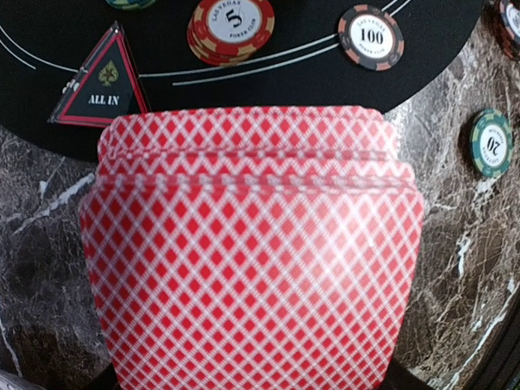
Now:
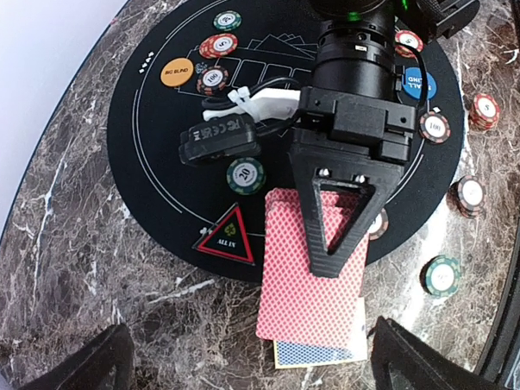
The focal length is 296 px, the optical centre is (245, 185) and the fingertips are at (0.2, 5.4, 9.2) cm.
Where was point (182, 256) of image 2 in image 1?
[42, 143]
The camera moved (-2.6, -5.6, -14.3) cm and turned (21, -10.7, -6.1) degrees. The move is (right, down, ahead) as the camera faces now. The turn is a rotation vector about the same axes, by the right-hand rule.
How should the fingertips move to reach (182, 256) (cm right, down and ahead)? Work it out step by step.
Same point in image 1: (42, 143)
Lens distortion: too large to triangulate
Estimated depth: about 31.8 cm
Right of the camera: about -7.0 cm
Down from the camera: about 7.9 cm
From the fingertips = (right, down, depth) - fingertips = (-7.0, 7.9, 31.8) - (0.2, 5.4, 9.2) = (-7.2, 2.5, 22.6) cm
Between the fingers? no
